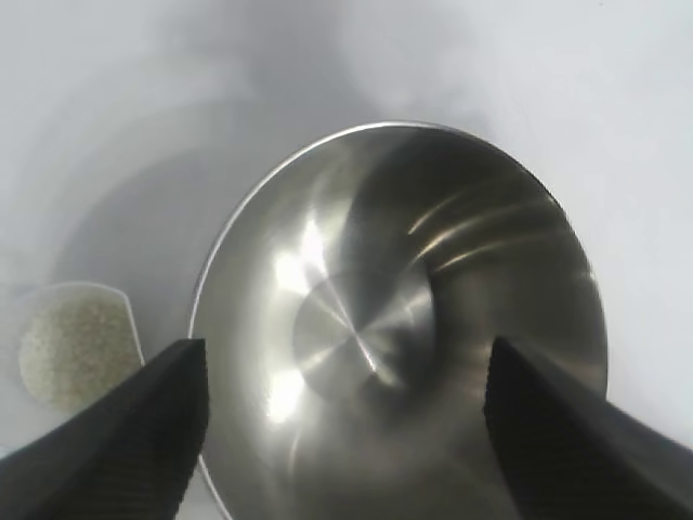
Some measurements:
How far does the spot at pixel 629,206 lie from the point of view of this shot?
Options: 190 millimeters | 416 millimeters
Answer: 416 millimeters
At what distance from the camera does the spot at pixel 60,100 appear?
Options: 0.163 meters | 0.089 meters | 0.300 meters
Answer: 0.300 meters
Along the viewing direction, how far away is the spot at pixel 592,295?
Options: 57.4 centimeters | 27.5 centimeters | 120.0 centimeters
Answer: 27.5 centimeters
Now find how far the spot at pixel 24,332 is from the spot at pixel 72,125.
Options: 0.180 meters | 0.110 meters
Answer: 0.110 meters
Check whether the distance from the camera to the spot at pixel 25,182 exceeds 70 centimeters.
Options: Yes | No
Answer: No
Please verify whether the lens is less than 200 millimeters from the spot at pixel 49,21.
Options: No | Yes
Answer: No
